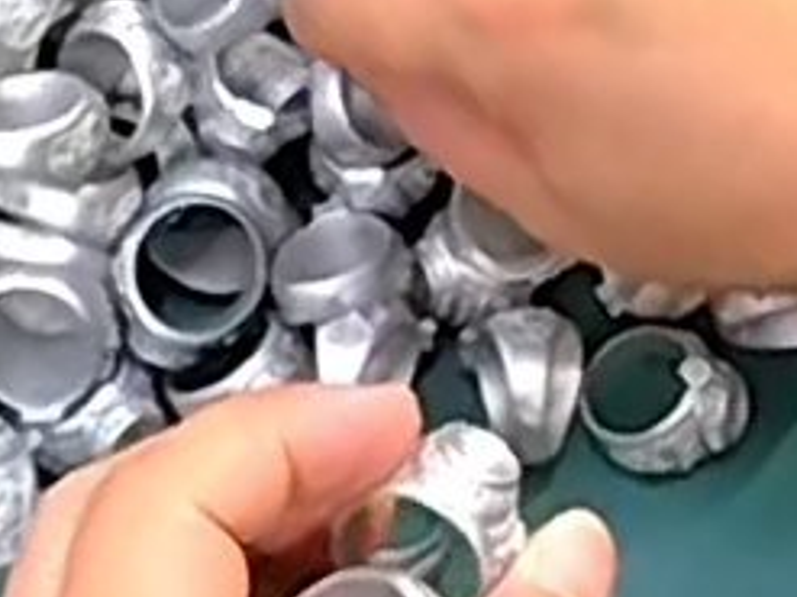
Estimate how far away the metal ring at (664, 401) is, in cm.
32.7
